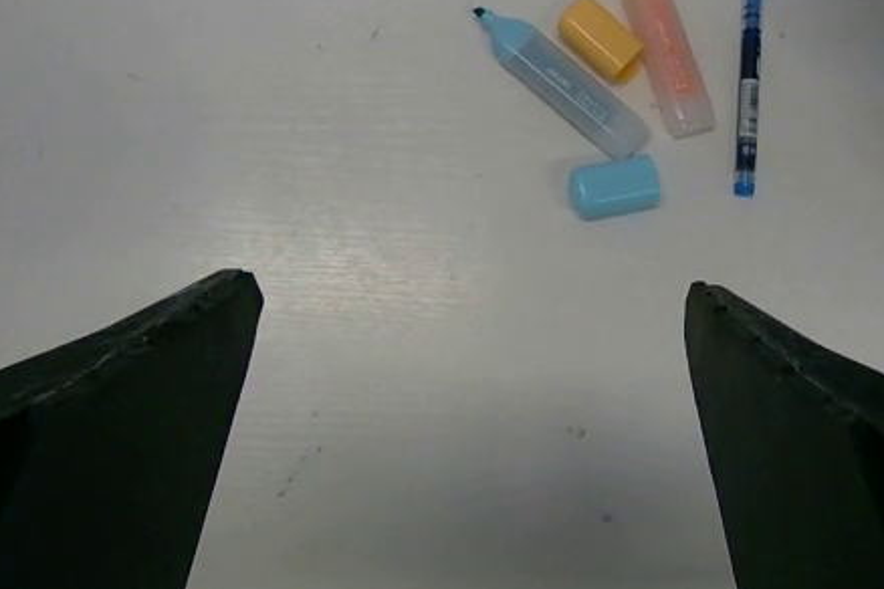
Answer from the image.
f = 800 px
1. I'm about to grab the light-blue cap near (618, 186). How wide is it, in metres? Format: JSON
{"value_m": 0.024}
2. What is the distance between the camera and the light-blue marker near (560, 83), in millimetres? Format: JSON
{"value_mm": 377}
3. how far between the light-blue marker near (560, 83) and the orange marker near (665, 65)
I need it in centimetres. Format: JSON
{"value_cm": 5.3}
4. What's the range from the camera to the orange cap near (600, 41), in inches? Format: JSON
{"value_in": 14.9}
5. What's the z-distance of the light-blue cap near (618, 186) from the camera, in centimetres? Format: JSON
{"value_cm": 36.5}
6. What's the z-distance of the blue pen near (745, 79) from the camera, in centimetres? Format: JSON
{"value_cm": 39.0}
